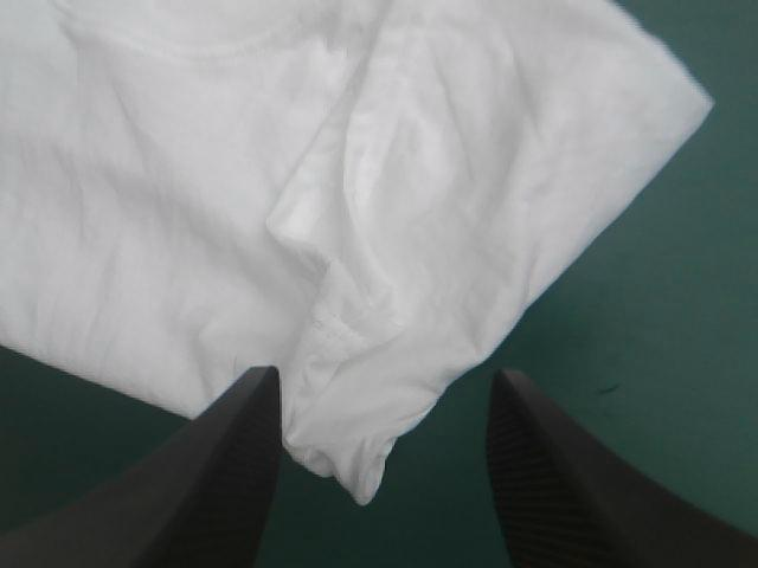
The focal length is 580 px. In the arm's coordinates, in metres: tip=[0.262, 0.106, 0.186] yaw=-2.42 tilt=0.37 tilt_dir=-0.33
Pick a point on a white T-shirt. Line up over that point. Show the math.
White T-shirt: pixel (333, 192)
Where the gripper would land: (433, 326)
Error right in the image ≈ -0.041 m
Error up in the image ≈ 0.053 m
Image right, in the arm's axes = (cos(yaw), sin(yaw)) = (cos(-2.42), sin(-2.42)) = (-0.751, -0.661)
Image up, in the arm's axes = (-sin(yaw), cos(yaw)) = (0.661, -0.751)
Move = error right * image right + error up * image up = -0.041 * (-0.751, -0.661) + 0.053 * (0.661, -0.751) = (0.066, -0.013) m
Target = tip + move = (0.262, 0.106) + (0.066, -0.013) = (0.328, 0.093) m
Distance to move = sqrt(0.066^2 + (-0.013)^2) = 0.067 m
Already lined up (within 0.02 m)? 0.067 >= 0.02, so no
